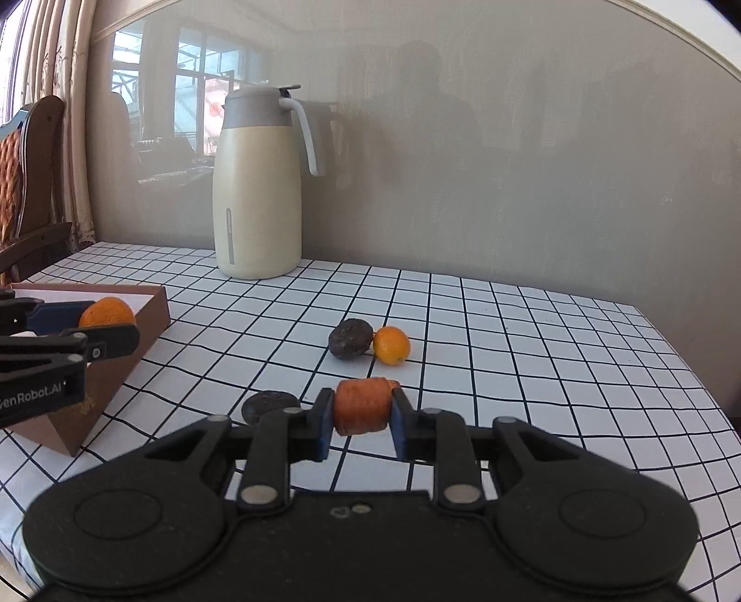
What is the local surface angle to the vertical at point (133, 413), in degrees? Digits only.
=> 90
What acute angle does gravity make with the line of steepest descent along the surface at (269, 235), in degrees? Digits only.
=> 2
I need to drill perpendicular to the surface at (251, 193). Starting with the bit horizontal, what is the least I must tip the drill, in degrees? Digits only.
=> 7
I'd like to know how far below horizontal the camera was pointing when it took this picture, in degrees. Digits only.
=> 26
